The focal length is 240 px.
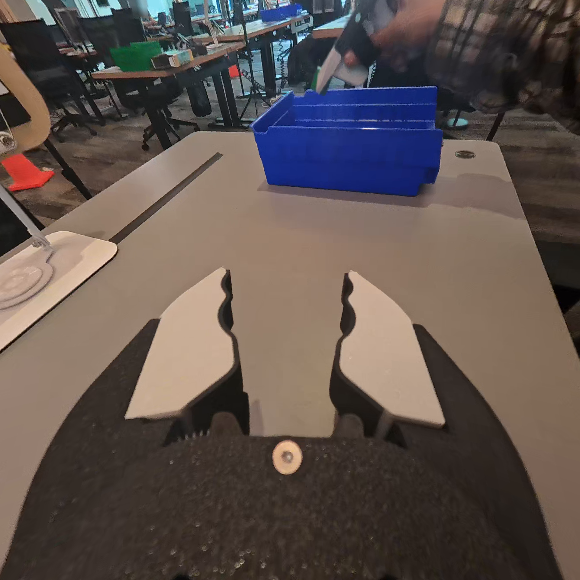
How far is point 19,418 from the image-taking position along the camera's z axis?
0.226 metres

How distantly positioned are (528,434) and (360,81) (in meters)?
0.442

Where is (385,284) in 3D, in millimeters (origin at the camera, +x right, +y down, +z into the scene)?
(114, -6, 291)

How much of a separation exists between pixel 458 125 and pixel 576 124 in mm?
2712

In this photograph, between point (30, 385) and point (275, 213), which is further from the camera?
point (275, 213)

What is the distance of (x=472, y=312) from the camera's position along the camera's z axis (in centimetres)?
25.7

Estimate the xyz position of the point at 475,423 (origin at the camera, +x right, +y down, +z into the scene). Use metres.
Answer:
(0.046, 0.033, 0.060)

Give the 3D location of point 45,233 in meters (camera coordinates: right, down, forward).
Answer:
(-0.431, -0.099, 0.428)

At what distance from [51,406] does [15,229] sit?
108.7cm

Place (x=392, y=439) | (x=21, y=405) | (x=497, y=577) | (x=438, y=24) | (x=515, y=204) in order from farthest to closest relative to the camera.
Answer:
(x=515, y=204) > (x=438, y=24) > (x=21, y=405) > (x=392, y=439) > (x=497, y=577)

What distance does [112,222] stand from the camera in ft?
1.415

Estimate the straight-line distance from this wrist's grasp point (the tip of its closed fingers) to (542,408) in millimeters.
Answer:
235

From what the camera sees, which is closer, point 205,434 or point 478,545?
point 478,545

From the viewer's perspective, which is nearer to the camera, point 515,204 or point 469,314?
point 469,314

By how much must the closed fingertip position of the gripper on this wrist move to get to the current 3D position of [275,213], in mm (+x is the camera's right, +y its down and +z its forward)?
(-24, -119, 264)

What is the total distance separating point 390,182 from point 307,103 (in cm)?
28.2

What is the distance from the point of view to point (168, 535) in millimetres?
40

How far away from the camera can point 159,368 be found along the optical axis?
0.071 m

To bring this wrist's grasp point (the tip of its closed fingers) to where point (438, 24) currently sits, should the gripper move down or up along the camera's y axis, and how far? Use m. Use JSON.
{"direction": "up", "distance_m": 0.302}

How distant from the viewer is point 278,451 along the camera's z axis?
0.167 feet

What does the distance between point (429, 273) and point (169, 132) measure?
11.614 feet

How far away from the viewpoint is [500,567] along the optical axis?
0.038 meters

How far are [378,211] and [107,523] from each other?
1.367 ft

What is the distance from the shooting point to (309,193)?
0.438 meters

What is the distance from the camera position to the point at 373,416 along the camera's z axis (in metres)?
0.065

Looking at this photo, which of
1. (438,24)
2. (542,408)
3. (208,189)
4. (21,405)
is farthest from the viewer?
(208,189)

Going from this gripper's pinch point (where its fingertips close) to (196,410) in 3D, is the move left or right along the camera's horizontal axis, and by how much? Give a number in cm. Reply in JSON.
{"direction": "left", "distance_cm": 2.3}
